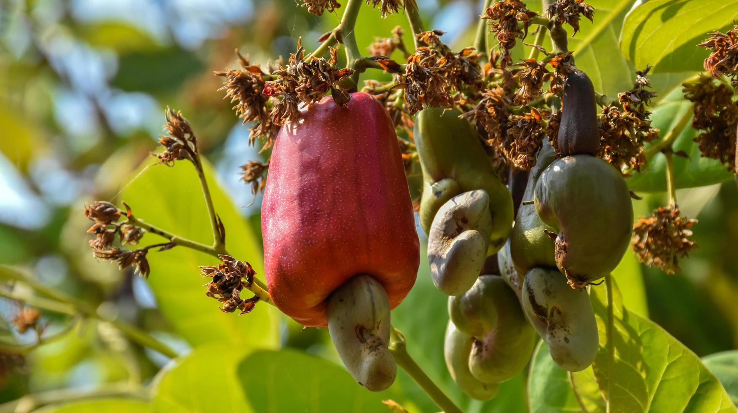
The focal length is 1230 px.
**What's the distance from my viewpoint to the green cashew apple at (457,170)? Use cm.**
40.3cm.

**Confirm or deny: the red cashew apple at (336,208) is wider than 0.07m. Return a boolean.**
False

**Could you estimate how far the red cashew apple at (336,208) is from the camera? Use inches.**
14.7in.

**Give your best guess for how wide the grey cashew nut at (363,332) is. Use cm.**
1.8cm.

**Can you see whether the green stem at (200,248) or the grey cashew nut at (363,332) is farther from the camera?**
The green stem.

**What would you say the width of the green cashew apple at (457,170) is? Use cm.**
2.6cm.

